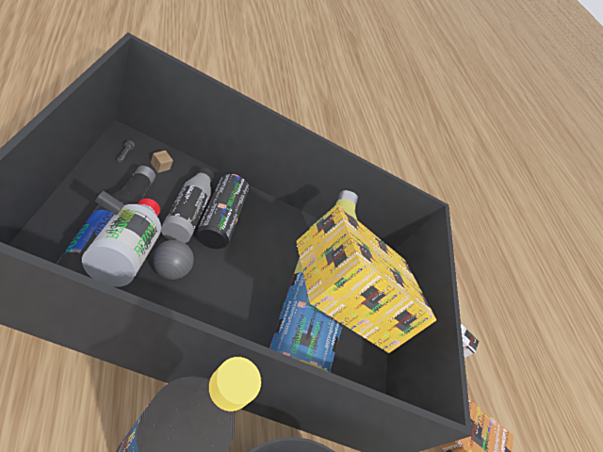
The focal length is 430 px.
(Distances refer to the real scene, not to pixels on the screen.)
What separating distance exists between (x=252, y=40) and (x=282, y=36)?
12.6cm

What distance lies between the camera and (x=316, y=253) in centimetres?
51.7

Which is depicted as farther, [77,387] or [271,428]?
[271,428]

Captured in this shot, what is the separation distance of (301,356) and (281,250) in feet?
0.808

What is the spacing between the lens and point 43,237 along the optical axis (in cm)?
57.4

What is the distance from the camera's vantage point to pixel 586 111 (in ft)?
7.496

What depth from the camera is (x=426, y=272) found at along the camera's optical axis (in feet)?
2.382

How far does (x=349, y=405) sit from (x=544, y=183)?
1.296 m

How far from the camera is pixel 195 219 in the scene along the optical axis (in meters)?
0.658

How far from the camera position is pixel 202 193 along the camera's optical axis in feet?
2.250

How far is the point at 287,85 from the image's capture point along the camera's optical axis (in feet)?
3.534

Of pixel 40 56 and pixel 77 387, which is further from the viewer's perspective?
pixel 40 56

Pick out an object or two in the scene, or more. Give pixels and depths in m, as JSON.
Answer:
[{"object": "plug", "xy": [114, 206], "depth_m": 0.502}, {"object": "box", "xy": [362, 282], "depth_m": 0.466}, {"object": "block", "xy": [161, 161], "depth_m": 0.712}, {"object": "bottle", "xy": [188, 207], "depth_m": 0.655}]

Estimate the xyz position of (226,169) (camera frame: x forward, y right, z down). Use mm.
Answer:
(790, -139, -104)

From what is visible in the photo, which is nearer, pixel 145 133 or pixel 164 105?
pixel 164 105

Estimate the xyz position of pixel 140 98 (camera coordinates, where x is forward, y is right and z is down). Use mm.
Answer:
(708, -267, -212)

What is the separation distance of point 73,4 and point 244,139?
1.664 ft

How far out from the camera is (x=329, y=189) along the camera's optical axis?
78.3 centimetres
